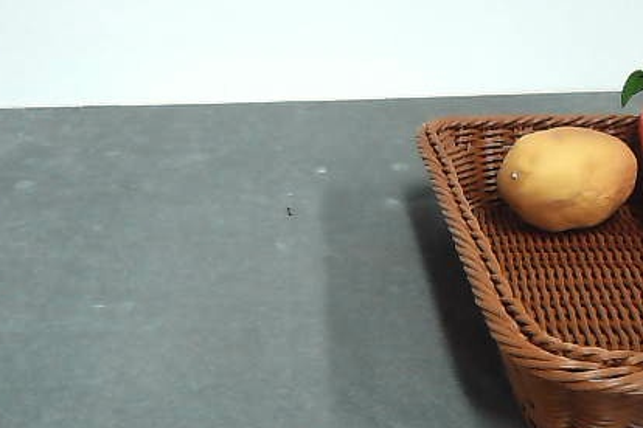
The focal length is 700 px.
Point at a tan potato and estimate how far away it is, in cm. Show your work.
Location: (569, 176)
Edge pixels: (497, 179), (634, 179)
Size in pixels = 634 - 497 = 137 px
True size ~ 7.9 cm
Distance = focal length * true size / size in pixels = 700 * 7.9 / 137 = 40.4 cm
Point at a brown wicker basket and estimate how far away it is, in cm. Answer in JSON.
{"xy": [631, 357], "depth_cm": 24.5}
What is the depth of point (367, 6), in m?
0.69
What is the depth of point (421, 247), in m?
0.46
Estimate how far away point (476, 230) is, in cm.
33.6
